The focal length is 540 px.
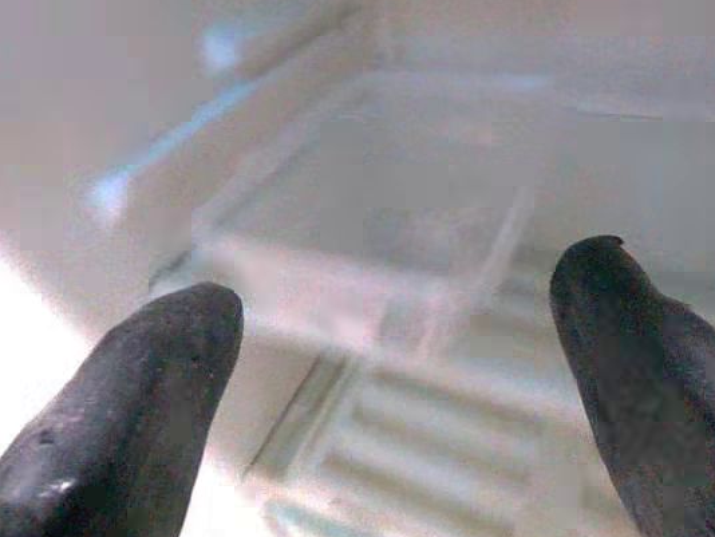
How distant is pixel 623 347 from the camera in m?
0.075

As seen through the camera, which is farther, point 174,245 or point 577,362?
point 174,245

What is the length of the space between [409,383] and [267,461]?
0.352 feet

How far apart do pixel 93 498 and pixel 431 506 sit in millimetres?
292

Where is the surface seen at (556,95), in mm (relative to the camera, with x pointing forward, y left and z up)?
(341, -125, 109)

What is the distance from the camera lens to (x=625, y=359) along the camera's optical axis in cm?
7.4

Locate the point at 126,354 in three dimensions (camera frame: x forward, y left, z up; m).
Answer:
(0.071, 0.030, -0.011)

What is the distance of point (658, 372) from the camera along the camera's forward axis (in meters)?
0.067

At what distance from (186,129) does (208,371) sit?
0.622ft

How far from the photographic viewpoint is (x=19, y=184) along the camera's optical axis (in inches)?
7.42

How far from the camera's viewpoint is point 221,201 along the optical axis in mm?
272

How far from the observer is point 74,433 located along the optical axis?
60mm

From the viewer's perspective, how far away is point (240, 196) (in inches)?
11.08

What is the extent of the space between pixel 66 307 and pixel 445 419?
9.23 inches

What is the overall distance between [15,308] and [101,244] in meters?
0.040

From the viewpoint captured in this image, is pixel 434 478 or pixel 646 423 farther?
pixel 434 478

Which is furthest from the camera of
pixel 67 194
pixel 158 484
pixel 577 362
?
pixel 67 194

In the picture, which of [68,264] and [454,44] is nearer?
[68,264]

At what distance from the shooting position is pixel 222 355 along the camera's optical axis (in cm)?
9.1

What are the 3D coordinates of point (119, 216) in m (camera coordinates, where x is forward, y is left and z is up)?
(0.227, 0.099, 0.022)

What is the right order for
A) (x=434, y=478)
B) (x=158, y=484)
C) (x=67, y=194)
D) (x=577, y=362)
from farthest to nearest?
(x=434, y=478)
(x=67, y=194)
(x=577, y=362)
(x=158, y=484)

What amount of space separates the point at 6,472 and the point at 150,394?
0.016 m

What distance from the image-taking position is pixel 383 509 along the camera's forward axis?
322 mm
